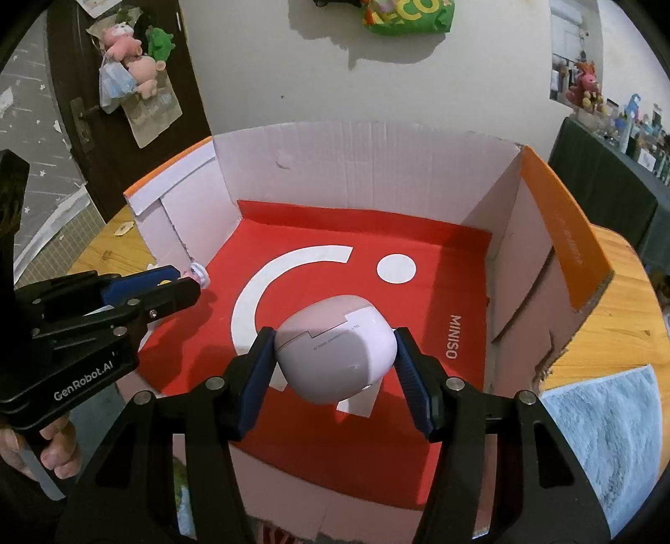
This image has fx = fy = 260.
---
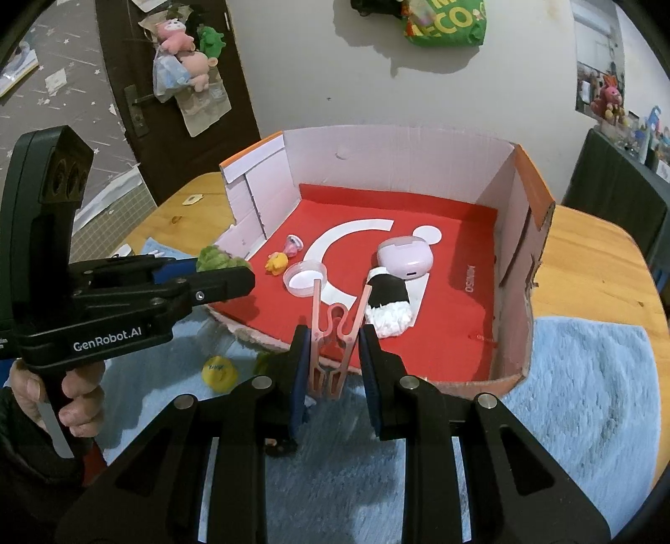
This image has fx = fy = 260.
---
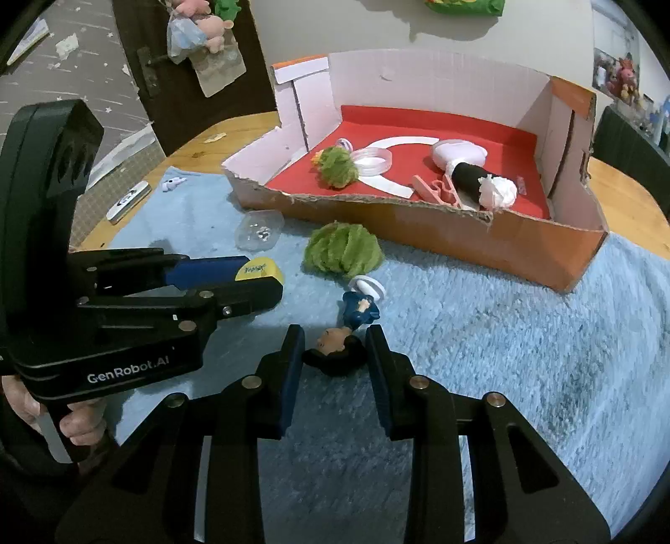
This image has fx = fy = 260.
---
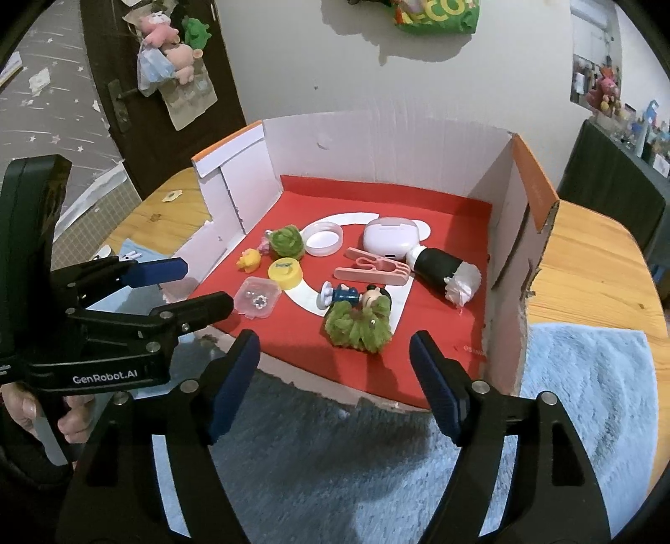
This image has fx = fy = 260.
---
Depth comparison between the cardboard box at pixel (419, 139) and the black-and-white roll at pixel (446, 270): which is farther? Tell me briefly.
Looks like the cardboard box.
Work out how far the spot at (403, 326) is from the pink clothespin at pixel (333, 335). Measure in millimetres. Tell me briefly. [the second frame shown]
About 73 mm apart.
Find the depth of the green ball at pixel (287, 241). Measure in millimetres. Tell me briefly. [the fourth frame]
225 mm, roughly.
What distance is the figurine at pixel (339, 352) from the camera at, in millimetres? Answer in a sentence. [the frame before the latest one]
It's roughly 111 mm from the lens.
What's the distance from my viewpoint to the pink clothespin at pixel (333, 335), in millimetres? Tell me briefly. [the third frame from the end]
Close to 124 mm.
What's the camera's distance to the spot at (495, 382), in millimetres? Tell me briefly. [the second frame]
Roughly 103 mm.
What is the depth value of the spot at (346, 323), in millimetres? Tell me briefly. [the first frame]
102 mm, roughly.
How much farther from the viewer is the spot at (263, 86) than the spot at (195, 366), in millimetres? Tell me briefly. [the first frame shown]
851 mm.
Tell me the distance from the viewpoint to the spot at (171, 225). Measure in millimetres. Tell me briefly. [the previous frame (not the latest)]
Looks like 239 mm.
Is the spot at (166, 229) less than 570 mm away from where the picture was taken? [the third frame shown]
Yes.
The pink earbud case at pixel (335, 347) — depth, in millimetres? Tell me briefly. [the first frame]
Looks like 95 mm.
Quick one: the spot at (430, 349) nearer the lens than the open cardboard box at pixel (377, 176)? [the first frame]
Yes.
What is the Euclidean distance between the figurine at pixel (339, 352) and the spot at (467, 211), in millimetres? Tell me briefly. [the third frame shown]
approx 84 mm
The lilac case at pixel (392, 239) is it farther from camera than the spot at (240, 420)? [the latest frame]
Yes.
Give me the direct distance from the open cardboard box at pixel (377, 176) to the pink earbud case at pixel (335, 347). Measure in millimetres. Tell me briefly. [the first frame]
roughly 140 mm
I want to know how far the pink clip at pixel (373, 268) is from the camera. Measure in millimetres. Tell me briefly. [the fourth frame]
Roughly 209 mm from the viewpoint.
